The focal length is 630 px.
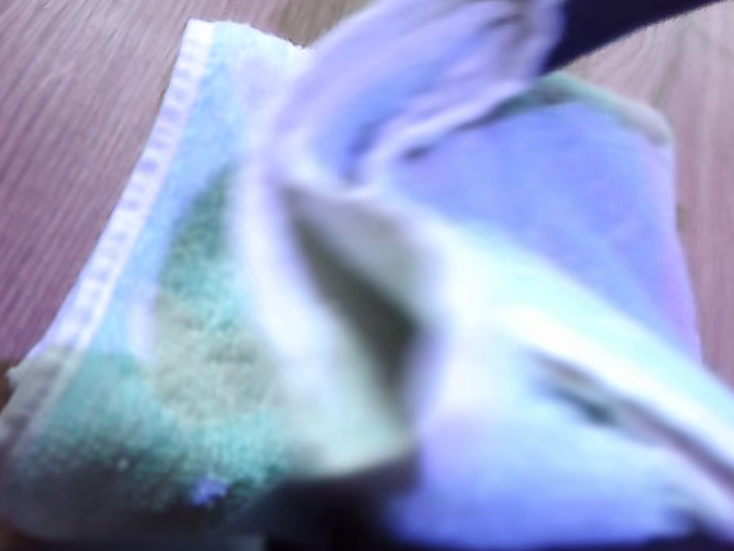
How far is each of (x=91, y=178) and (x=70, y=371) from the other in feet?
0.151

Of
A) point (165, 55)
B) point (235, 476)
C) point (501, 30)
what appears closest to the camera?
point (501, 30)

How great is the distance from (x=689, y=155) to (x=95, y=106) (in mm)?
177

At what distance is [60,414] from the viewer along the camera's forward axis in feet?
0.385

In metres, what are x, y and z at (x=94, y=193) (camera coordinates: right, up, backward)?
(-0.061, 0.018, -0.141)

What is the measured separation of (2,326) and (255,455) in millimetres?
56

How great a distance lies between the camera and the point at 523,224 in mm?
156

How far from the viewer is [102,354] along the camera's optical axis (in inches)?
4.92

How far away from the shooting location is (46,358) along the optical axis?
12.2 centimetres

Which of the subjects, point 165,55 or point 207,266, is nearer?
point 207,266

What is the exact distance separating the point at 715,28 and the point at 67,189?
9.25 inches

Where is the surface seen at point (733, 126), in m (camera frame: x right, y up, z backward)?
(0.124, 0.051, -0.220)

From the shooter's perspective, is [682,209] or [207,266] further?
[682,209]

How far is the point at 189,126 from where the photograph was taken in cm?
15.4

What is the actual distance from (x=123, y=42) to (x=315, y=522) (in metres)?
0.133

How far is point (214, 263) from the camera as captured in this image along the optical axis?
140 millimetres

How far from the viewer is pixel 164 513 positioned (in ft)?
0.377

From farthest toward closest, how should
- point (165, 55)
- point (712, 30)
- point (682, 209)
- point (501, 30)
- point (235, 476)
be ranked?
1. point (712, 30)
2. point (682, 209)
3. point (165, 55)
4. point (235, 476)
5. point (501, 30)

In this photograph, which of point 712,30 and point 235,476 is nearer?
point 235,476

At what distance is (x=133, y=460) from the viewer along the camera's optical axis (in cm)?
11.8

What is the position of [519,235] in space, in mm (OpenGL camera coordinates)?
(37, 10, -155)

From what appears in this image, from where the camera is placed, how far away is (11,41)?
0.500 feet

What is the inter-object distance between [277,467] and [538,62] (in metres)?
0.088
